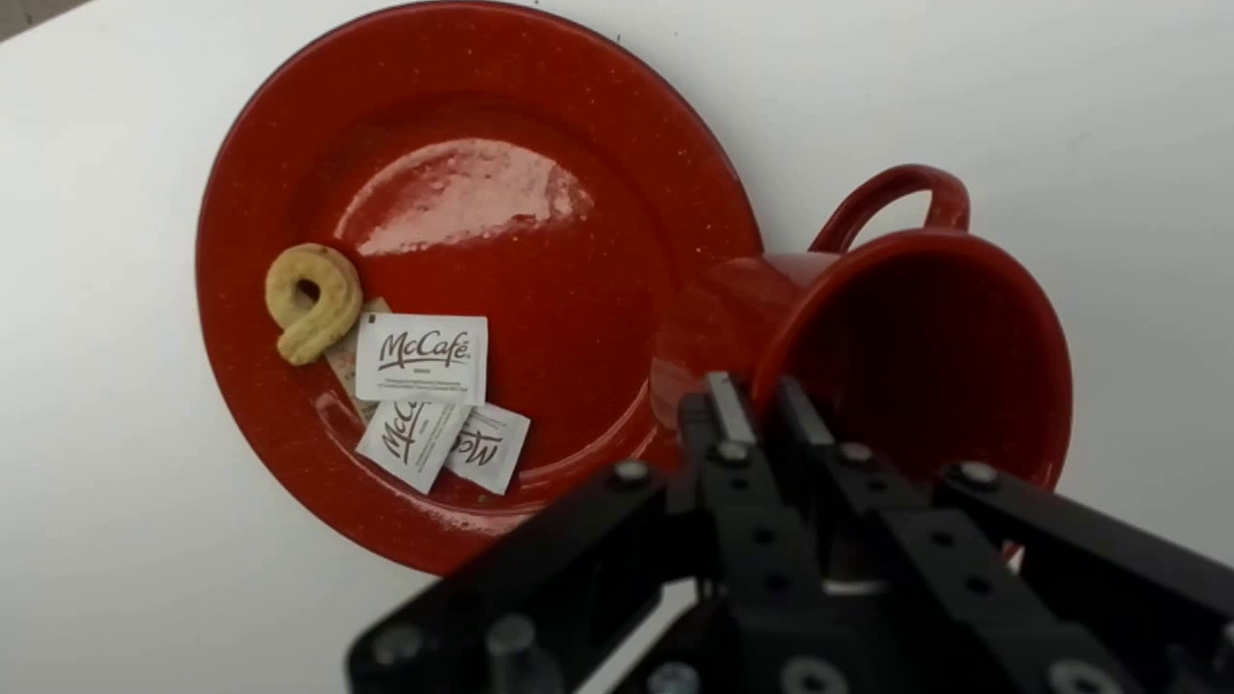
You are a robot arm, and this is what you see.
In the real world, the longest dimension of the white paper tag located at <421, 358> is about 6.3 centimetres.
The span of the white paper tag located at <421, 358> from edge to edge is 4.1 centimetres.
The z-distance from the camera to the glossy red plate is 31.2 centimetres.
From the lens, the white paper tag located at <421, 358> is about 33.3 centimetres away.
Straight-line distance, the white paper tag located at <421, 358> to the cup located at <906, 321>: 21.6 centimetres.
